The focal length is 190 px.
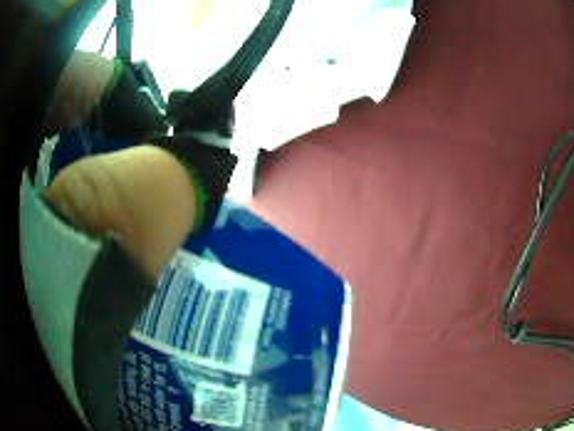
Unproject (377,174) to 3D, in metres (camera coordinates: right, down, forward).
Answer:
(0.056, -0.026, 0.107)

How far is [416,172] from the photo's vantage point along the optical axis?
8.6 cm

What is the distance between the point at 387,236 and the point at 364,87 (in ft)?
0.305

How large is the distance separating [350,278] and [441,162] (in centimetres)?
11.3

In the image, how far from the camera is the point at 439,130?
7.0cm

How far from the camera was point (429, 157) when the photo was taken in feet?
0.256

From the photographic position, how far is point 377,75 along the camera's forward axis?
80mm

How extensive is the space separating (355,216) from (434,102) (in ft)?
0.296

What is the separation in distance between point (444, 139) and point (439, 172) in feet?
0.057

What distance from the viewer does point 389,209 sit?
0.105 meters

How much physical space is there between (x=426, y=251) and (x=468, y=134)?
0.069 m

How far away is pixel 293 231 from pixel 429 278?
14.1 cm

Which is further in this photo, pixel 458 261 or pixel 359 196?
pixel 359 196

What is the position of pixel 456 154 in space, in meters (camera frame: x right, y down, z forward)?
(0.082, -0.030, 0.065)

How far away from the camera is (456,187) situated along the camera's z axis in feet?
0.226

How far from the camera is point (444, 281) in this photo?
8.4 centimetres

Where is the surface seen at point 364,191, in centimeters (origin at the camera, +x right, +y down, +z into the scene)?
(5.2, -1.6, 11.8)

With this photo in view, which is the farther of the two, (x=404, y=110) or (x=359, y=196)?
(x=359, y=196)

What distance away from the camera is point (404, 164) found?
91mm

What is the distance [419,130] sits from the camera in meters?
0.079
